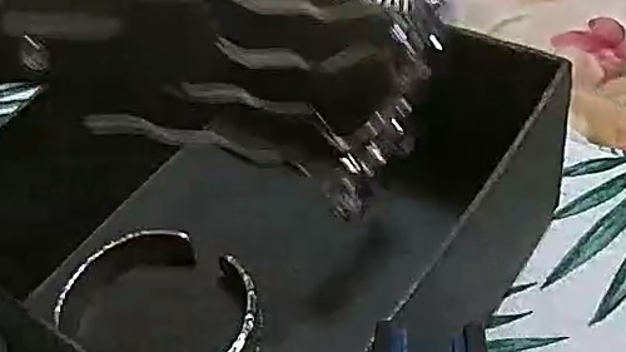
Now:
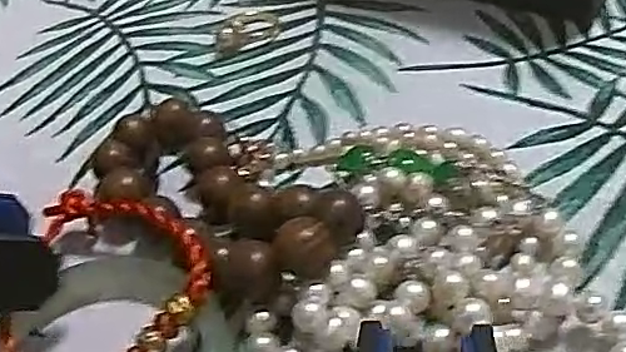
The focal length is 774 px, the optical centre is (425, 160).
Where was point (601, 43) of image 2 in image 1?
out of view
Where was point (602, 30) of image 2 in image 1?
out of view
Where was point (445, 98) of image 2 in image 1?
out of view
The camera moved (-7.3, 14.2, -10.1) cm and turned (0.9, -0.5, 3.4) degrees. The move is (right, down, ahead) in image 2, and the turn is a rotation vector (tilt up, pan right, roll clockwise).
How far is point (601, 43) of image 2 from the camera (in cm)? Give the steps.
Match in image 1: out of view, so can't triangulate
Depth by eye: about 25.0 cm
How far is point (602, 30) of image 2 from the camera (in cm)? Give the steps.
Match in image 1: out of view, so can't triangulate
Depth by eye: about 25.6 cm
